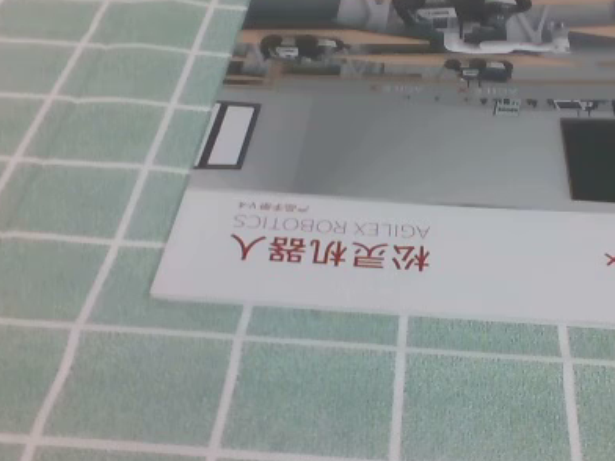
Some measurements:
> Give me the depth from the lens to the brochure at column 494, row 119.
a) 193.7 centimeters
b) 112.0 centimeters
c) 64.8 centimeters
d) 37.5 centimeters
d
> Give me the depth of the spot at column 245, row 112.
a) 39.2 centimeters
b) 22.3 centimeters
a
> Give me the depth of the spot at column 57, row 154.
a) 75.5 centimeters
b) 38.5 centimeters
b
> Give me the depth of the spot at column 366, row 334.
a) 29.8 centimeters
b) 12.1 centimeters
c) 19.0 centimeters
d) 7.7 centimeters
a
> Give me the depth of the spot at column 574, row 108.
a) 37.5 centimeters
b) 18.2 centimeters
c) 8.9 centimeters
a
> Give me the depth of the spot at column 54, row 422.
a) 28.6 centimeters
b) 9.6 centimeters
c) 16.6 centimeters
a
